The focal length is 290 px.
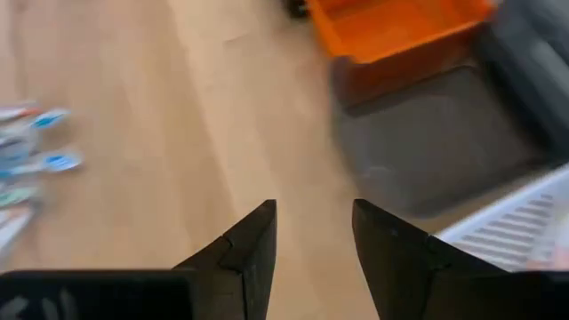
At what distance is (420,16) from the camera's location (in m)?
0.330

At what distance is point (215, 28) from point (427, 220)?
12.37 inches

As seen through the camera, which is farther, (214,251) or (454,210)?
(454,210)

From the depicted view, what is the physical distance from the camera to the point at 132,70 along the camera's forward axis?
0.332m

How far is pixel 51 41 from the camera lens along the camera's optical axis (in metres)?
0.352

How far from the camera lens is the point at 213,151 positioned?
0.294 meters

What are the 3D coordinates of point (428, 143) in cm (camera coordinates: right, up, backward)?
(14.1, 1.7, -28.4)

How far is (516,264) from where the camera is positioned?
23.8 centimetres

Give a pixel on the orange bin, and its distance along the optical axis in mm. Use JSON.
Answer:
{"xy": [401, 32], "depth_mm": 326}

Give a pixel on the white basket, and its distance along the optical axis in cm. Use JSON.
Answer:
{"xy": [515, 232], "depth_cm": 24.5}

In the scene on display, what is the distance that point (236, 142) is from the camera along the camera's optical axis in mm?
296

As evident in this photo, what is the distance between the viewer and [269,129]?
29.9 cm

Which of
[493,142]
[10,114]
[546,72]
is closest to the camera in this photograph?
[546,72]

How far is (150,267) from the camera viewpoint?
0.261 m

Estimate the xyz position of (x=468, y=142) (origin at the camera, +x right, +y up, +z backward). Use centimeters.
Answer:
(18.0, 1.8, -28.2)

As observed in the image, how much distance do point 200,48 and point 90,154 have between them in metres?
0.168

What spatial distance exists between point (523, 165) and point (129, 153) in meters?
0.391

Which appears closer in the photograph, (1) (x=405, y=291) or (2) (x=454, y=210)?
(1) (x=405, y=291)

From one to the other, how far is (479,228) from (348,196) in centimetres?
11.3
